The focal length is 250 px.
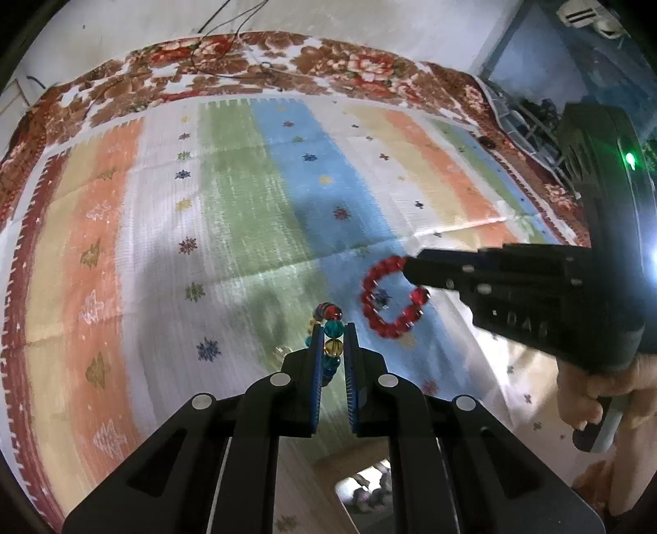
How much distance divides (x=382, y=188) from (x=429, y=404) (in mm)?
349

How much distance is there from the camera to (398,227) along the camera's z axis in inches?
13.30

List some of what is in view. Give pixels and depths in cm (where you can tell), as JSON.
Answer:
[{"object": "red bracelet", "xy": [390, 304]}, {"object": "striped cloth", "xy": [230, 214], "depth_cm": 27.6}, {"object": "floral blanket", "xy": [288, 74], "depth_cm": 54.5}, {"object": "multicoloured bead bracelet", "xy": [329, 333]}]

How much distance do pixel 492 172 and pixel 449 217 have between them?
1.257 ft

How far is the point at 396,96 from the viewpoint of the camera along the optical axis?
0.657 metres

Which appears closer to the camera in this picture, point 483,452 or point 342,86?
point 483,452

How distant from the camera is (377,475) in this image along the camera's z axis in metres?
0.177

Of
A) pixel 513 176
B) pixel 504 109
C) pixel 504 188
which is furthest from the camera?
pixel 504 109

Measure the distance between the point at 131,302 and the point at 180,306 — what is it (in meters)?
0.058

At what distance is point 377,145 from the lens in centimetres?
44.0

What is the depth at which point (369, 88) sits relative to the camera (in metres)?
0.628

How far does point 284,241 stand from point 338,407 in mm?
184

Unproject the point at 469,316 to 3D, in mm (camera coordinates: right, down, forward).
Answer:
(179, 59, 294)

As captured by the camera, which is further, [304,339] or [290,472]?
[304,339]

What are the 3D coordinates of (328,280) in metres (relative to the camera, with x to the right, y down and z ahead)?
(-0.005, 0.009, 0.270)

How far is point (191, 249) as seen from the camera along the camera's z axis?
9.50 inches

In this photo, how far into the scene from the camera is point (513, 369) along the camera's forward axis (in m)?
0.273

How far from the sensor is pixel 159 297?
0.207 metres
